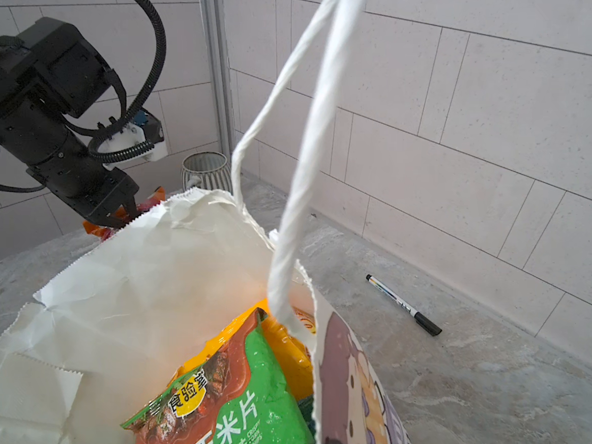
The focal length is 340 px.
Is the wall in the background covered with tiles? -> Yes, the wall is tiled.
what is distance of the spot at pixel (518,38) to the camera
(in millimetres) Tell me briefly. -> Around 403 millimetres.
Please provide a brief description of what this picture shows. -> An open paper bag holding colourful snack packets stands on a marbled surface against a tiled wall, with a black robotic arm, a striped cup and a pen nearby.
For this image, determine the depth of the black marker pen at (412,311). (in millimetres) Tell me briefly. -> Roughly 489 millimetres.
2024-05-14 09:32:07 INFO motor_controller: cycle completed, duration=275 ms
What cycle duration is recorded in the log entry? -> 275 ms
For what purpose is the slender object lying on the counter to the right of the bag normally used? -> Writing or marking
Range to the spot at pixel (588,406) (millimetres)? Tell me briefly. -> I'd estimate 379 millimetres.
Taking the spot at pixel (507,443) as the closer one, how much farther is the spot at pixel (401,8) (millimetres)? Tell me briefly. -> Around 144 millimetres, I think.
